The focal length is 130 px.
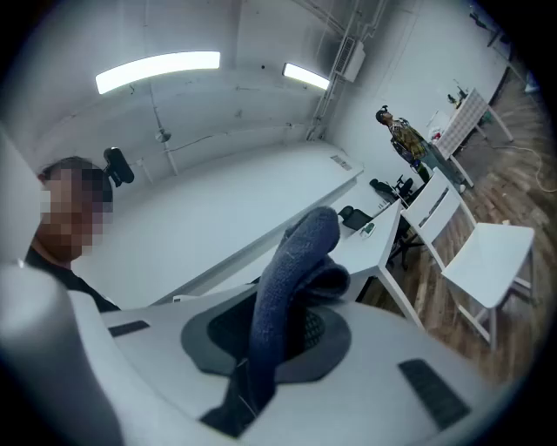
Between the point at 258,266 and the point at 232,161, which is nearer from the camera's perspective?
the point at 258,266

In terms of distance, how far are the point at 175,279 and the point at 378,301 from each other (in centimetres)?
218.1

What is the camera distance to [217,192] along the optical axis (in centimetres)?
162.1

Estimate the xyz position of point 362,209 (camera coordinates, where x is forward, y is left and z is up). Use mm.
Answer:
(2246, -1706, 243)

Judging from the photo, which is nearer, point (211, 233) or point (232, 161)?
point (211, 233)

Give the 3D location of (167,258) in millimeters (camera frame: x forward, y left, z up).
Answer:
(1101, 1070, -365)

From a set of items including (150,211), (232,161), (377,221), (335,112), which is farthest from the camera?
(335,112)

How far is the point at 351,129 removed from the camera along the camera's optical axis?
2.677 m

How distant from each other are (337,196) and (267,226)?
1557 millimetres

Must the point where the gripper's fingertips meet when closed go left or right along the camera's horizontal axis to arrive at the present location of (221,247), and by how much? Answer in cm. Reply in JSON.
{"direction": "left", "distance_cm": 52.6}

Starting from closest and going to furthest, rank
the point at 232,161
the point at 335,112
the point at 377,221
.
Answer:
the point at 377,221, the point at 232,161, the point at 335,112

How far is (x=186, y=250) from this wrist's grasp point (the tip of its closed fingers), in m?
1.416

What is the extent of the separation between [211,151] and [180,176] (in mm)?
598

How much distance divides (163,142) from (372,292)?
3.123m

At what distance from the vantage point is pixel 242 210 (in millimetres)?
1565

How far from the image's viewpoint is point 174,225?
127.8 centimetres

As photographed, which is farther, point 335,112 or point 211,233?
point 335,112

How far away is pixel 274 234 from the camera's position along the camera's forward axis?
5.414 ft

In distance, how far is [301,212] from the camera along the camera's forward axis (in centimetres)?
177.6

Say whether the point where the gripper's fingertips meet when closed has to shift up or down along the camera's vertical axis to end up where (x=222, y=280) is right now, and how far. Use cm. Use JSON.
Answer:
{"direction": "down", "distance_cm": 55.4}

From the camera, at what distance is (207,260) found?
1200 mm

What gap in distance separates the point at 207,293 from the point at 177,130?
2084 millimetres

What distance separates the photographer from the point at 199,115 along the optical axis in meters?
1.404

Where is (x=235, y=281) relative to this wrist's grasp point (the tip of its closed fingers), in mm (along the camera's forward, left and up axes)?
(1171, 388, -567)

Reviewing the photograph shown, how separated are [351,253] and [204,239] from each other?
1429 millimetres

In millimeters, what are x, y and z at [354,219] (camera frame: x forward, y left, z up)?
(1754, -1187, 32)

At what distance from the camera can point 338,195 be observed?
230.4cm
